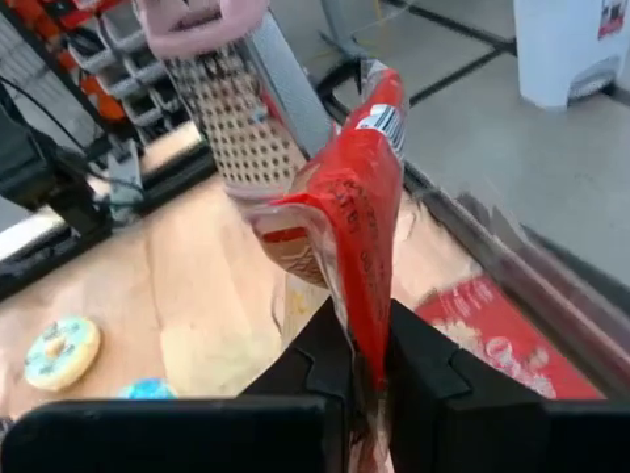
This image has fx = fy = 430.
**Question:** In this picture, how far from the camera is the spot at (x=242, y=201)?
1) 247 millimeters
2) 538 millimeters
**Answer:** 2

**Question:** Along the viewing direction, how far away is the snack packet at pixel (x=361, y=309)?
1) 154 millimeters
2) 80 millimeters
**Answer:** 2

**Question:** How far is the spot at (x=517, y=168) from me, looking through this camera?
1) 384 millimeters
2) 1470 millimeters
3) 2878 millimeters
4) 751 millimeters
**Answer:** 2

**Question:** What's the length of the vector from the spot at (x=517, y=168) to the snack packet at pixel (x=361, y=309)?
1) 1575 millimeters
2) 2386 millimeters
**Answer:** 1

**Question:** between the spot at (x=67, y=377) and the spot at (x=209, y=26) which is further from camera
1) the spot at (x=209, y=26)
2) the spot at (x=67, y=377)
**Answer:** 2

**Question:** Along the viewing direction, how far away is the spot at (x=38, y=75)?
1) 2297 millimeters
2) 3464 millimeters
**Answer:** 1

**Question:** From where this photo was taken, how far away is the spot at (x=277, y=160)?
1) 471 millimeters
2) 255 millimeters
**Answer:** 1

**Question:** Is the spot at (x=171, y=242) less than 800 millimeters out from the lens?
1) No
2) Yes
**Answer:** 2

